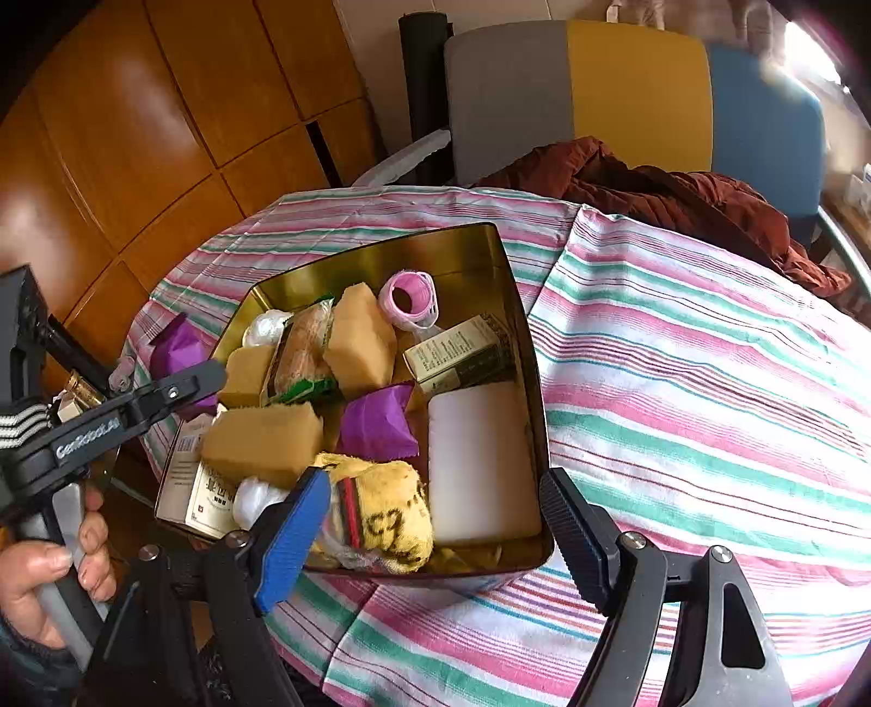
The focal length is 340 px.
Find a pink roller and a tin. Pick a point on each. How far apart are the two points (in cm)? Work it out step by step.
Pink roller: at (409, 299), depth ≈ 24.0 cm
Tin: at (522, 338), depth ≈ 20.2 cm
Gap in the image plane ≈ 8.0 cm
Depth gap = 24.0 − 20.2 = 3.8 cm
Distance = √(gap in the image plane² + depth gap²) = √(8.0² + 3.8²) = 8.9 cm
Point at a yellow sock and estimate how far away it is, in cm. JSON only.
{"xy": [386, 506], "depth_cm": 14.6}
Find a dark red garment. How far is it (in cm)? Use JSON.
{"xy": [680, 190], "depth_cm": 34.0}
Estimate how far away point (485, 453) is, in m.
0.182
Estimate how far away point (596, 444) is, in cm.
19.2
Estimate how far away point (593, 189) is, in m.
0.418
